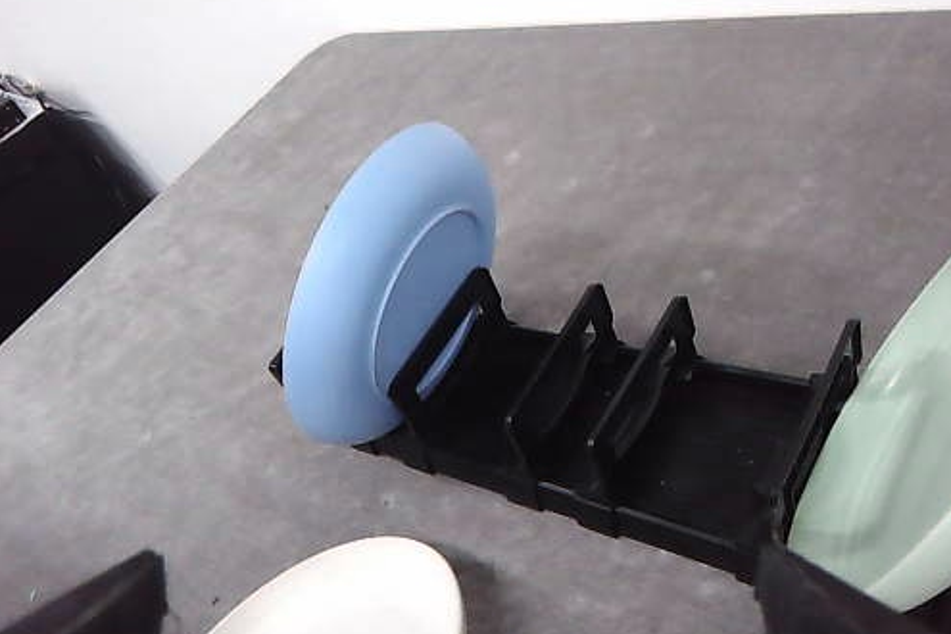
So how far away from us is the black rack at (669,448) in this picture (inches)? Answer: Maybe 18.8 in.
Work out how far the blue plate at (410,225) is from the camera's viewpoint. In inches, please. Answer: Estimated at 17.6 in.
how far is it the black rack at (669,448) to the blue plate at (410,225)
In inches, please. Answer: That's roughly 7.3 in.
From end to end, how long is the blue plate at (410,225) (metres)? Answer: I'd guess 0.183 m.
